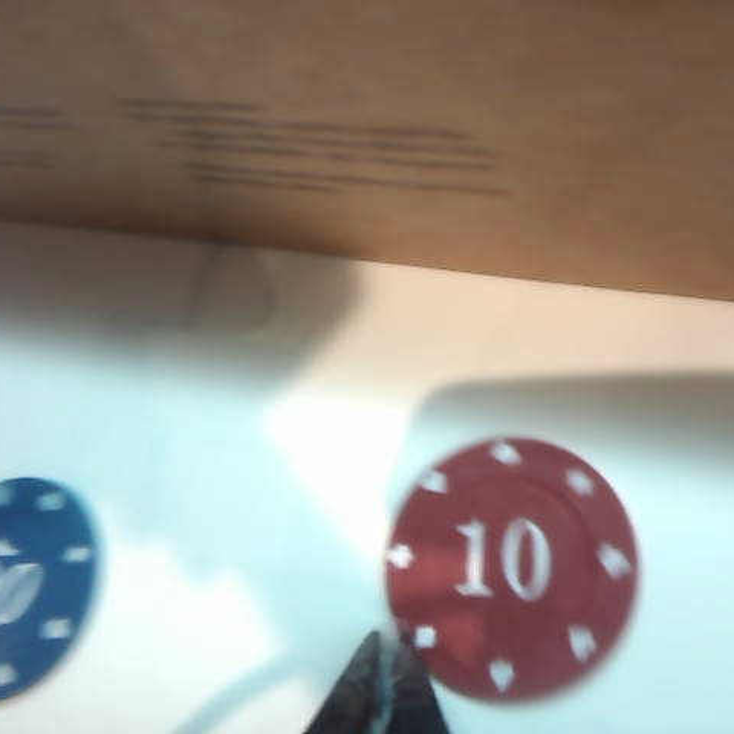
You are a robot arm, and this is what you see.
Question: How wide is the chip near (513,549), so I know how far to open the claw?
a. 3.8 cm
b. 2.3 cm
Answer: a

